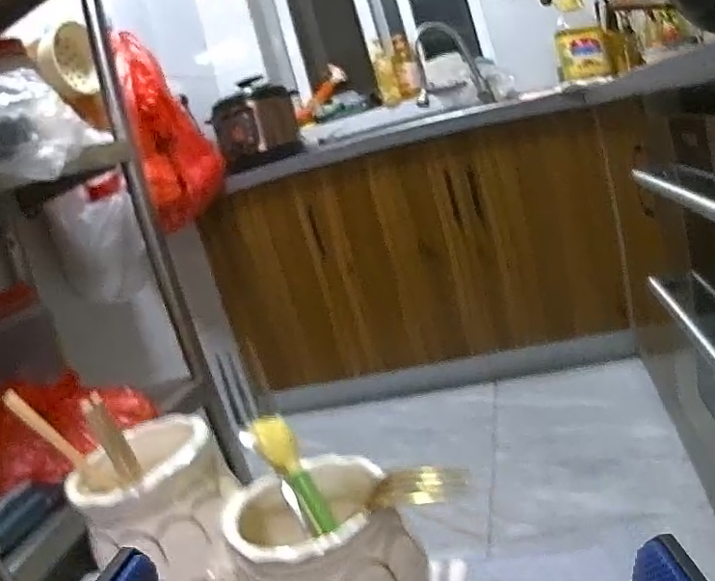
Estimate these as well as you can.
Find the green-handled utensil. Give the pixel, then the depth in millimetres.
Answer:
[303, 486], 284 millimeters
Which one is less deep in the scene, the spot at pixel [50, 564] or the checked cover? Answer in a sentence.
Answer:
I can't see the checked cover here.
At which pixel can you see the gold fork, and how far away, in millimetres?
Answer:
[423, 486], 250 millimeters
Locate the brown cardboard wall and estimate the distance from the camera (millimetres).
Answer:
I don't see a brown cardboard wall.
